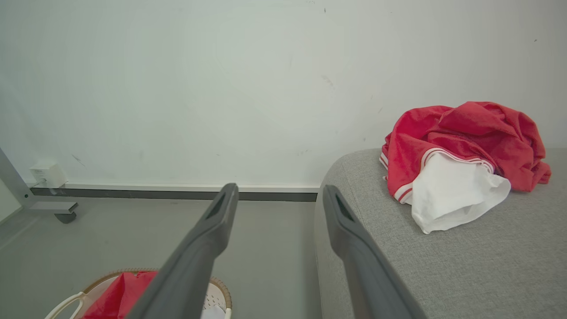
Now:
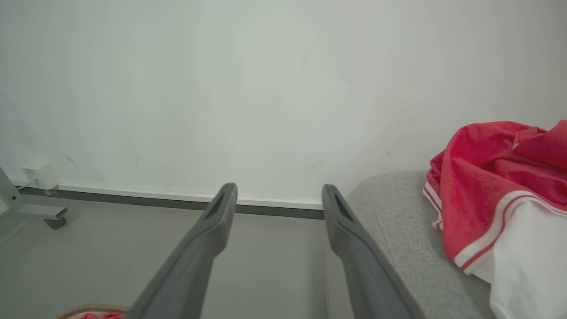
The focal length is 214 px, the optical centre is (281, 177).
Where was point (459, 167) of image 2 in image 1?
[402, 139]
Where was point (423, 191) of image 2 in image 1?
[379, 159]
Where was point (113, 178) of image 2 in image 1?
[119, 174]
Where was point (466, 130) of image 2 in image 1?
[409, 113]
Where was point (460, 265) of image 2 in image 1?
[397, 198]
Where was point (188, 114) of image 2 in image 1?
[189, 112]
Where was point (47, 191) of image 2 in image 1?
[53, 190]
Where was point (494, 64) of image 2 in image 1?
[442, 62]
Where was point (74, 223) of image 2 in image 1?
[84, 217]
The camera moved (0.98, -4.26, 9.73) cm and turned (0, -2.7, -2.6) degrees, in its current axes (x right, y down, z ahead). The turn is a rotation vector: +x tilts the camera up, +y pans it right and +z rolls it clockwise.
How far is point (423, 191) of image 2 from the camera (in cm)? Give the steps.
Match in image 1: (379, 159)
Lens distortion: small
With the camera's turn undone = (379, 159) rotated by (0, 2.7, 2.6) degrees = (392, 163)
Disparity in x = 392 - 423 = -31 px
Pixels from centre = 392 - 281 = 111 px
Depth = (focal length · move right - pixels from centre · move ahead) / disparity = (214 · 0.98 - 111 · 9.73) / (-31) = (209.72 - 1080.03) / (-31) = -870.31 / (-31) = 28.1 cm
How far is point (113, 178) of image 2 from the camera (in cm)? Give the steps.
Match in image 1: (119, 174)
Lens distortion: small
With the camera's turn undone = (119, 174) rotated by (0, 2.7, 2.6) degrees = (135, 167)
Disparity in x = 135 - 113 = 22 px
Pixels from centre = 135 - 281 = -146 px
Depth = (focal length · move right - pixels from centre · move ahead) / disparity = (214 · 0.98 - (-146) · 9.73) / 22 = (209.72 - (-1420.58)) / 22 = 1630.3 / 22 = 74.1 cm
